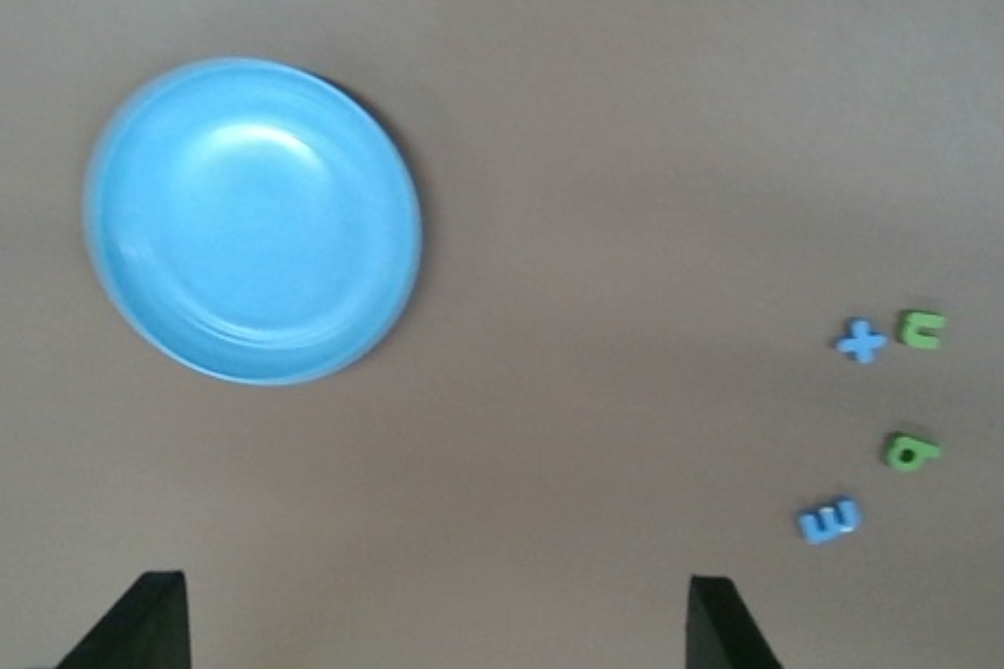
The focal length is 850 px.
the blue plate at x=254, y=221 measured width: 203 millimeters
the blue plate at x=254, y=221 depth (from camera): 533 millimeters
